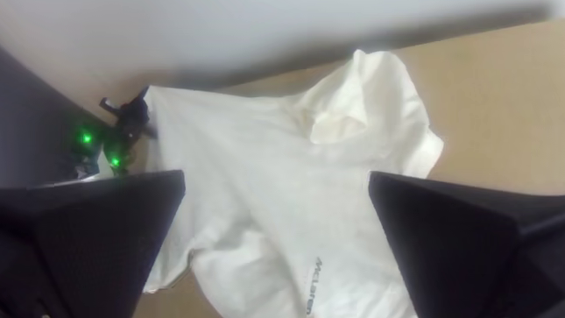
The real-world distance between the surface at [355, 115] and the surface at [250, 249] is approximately 248 millimeters.
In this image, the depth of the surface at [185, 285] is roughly 500 millimeters.
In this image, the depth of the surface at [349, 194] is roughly 395 millimeters.
